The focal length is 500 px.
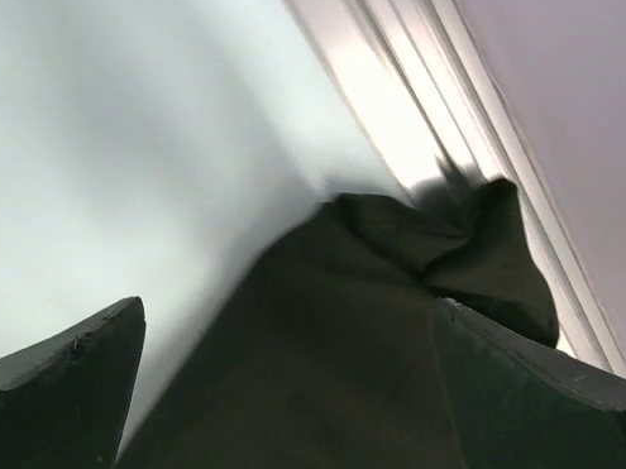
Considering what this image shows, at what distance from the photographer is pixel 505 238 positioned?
236mm

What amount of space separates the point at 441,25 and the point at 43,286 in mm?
232

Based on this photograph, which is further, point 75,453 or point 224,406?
point 224,406

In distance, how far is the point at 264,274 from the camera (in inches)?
9.57

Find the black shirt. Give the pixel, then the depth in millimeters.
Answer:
(361, 362), 245 millimeters

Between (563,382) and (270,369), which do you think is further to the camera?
(270,369)

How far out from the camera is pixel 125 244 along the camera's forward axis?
22.7 cm

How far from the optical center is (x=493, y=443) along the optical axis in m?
0.106

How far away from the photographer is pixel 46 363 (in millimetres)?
90

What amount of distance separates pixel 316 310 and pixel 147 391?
98mm

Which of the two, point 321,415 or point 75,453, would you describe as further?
point 321,415

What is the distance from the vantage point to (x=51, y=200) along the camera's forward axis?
219 mm

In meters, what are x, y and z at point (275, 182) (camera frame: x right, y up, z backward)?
(-0.019, 0.025, -0.240)

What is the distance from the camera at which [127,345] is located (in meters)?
0.130

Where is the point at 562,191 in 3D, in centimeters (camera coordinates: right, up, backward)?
(14.3, 2.5, -29.1)

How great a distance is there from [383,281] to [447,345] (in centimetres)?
9.8

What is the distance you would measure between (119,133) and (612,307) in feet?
1.012

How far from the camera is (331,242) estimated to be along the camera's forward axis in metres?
0.238
